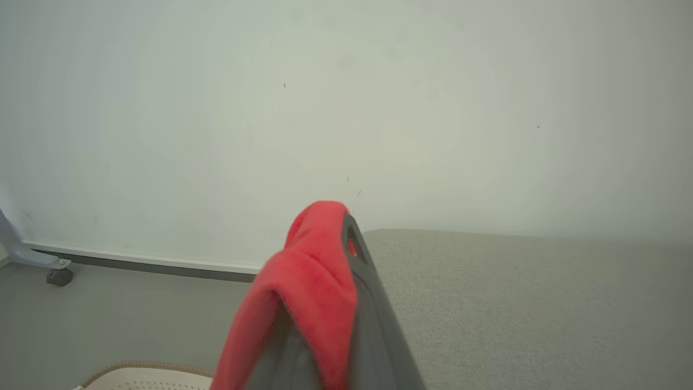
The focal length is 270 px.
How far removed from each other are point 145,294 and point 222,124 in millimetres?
558

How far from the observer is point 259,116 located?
56.2 centimetres

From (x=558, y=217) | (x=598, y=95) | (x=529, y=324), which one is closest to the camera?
(x=529, y=324)

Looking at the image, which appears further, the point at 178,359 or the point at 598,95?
the point at 178,359

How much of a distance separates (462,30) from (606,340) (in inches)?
20.37

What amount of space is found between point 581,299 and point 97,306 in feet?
3.596

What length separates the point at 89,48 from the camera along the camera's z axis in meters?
0.529

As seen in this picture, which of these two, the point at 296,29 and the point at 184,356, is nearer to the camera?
the point at 296,29

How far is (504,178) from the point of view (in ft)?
1.852

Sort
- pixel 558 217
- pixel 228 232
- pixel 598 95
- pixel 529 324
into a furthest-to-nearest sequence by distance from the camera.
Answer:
1. pixel 228 232
2. pixel 558 217
3. pixel 598 95
4. pixel 529 324

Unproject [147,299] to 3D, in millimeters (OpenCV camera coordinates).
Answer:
(-570, 241, 729)

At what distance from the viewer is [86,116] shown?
1.976 ft

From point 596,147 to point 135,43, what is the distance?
0.970 metres

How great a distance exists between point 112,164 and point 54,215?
333 millimetres

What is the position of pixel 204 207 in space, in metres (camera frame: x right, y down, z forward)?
(-0.373, -0.022, 0.684)

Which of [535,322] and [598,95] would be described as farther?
[598,95]

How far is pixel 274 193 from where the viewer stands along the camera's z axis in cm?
64.3

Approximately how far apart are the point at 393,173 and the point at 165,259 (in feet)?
2.349

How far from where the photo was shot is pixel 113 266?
2.668 ft

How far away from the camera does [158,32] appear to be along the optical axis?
50.3 cm

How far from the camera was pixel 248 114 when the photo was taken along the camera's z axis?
56.3 cm

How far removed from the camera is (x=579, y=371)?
0.279 metres

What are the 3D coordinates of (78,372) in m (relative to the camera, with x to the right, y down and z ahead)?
(-0.599, 0.351, 0.541)
